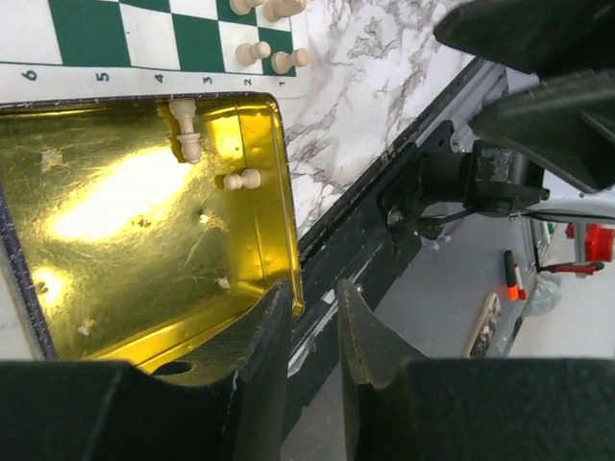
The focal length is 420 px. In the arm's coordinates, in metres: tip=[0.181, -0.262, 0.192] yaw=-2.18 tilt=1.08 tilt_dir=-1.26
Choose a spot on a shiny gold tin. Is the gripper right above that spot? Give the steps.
Shiny gold tin: at (145, 254)
Spot straight below the gripper: (115, 247)
Error right in the picture ≈ 0.019 m
Error up in the picture ≈ -0.006 m
Picture right, in the arm's axes = (cos(yaw), sin(yaw)) = (cos(-2.18), sin(-2.18)) = (-0.572, -0.820)
Picture up, in the arm's axes = (-sin(yaw), cos(yaw)) = (0.820, -0.572)
Move = error right · picture right + error up · picture up = 0.019 · (-0.572, -0.820) + (-0.006) · (0.820, -0.572) = (-0.016, -0.012) m
New position = tip + move = (0.181, -0.262) + (-0.016, -0.012) = (0.165, -0.274) m
Distance to move = √((-0.016)² + (-0.012)²) = 0.02000 m
Lined up (within 0.02 m)? 0.02000 ≥ 0.02, so no
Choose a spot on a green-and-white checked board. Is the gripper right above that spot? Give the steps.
Green-and-white checked board: at (12, 50)
Spot straight below the gripper: (115, 247)
Error right in the picture ≈ -0.048 m
Error up in the picture ≈ 0.108 m
Picture right, in the arm's axes = (cos(yaw), sin(yaw)) = (cos(-2.18), sin(-2.18)) = (-0.572, -0.820)
Picture up, in the arm's axes = (-sin(yaw), cos(yaw)) = (0.820, -0.572)
Move = error right · picture right + error up · picture up = -0.048 · (-0.572, -0.820) + 0.108 · (0.820, -0.572) = (0.116, -0.022) m
New position = tip + move = (0.181, -0.262) + (0.116, -0.022) = (0.297, -0.284) m
Distance to move = √(0.116² + (-0.022)²) = 0.118 m
Lined up (within 0.02 m)? 0.118 ≥ 0.02, so no
